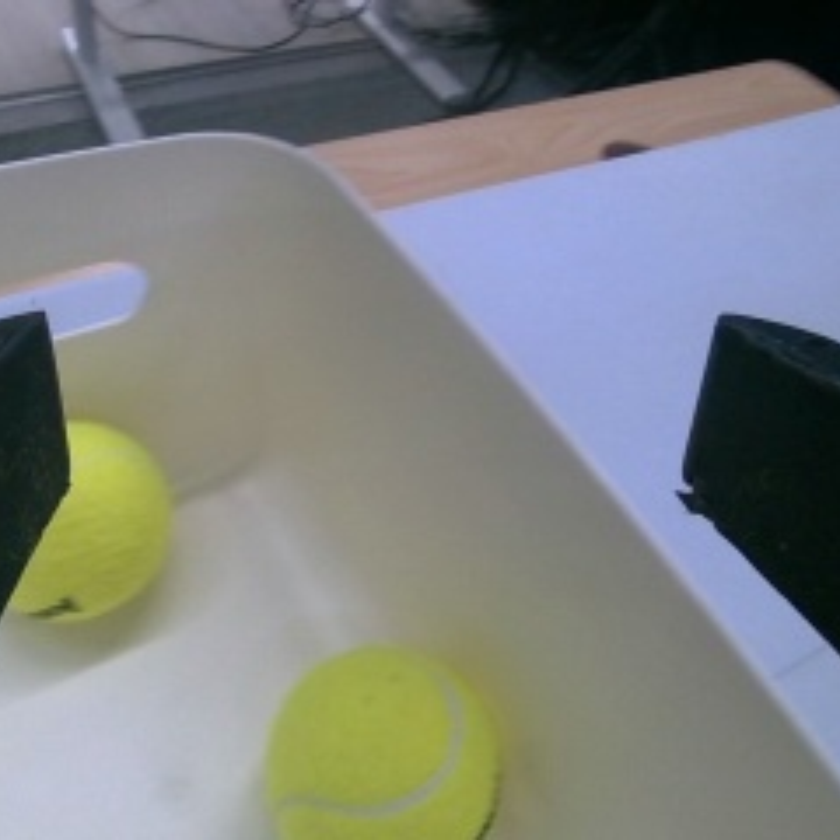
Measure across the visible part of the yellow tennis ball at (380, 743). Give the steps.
True size ≈ 6.1 cm
Endpoints: (271, 743), (495, 743)
Size in the image = 495 - 271 = 224 px
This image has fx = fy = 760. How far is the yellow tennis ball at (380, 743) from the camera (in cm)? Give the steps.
Distance from the camera = focal length · true size / size in the image = 760 · 6.1 / 224 = 20.7 cm
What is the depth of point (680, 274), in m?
0.436
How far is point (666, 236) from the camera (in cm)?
45.8
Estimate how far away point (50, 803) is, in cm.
23.4
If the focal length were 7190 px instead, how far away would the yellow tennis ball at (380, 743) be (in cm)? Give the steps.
Distance from the camera = focal length · true size / size in the image = 7190 · 6.1 / 224 = 195.8 cm
